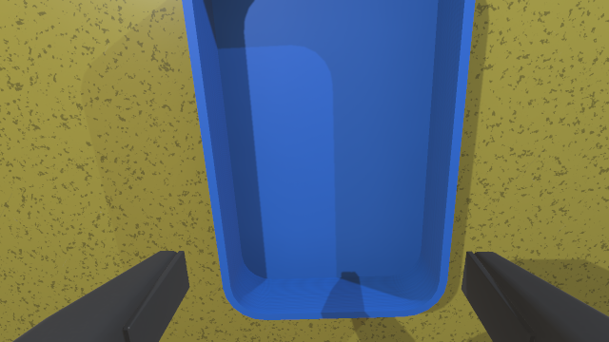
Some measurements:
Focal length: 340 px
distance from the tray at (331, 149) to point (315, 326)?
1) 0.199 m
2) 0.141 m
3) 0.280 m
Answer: 2) 0.141 m
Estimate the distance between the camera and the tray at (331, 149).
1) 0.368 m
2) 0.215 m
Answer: 2) 0.215 m
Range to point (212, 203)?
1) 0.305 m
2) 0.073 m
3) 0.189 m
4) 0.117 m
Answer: 3) 0.189 m
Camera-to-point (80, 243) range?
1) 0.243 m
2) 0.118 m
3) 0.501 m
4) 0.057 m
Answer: 1) 0.243 m
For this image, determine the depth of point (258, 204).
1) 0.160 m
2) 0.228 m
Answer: 2) 0.228 m
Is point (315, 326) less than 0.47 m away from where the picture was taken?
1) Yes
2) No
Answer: 1) Yes
